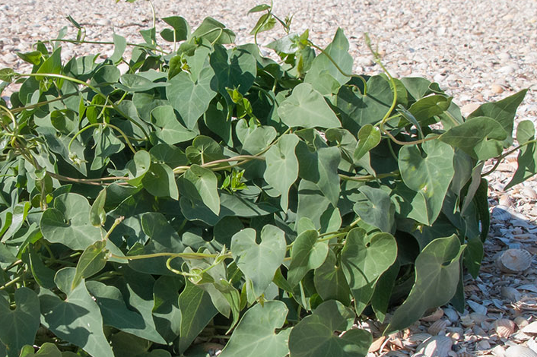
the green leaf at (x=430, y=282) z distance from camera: 479mm
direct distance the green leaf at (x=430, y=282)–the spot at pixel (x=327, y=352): 67mm
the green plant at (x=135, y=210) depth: 500mm
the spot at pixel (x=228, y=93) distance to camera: 509mm
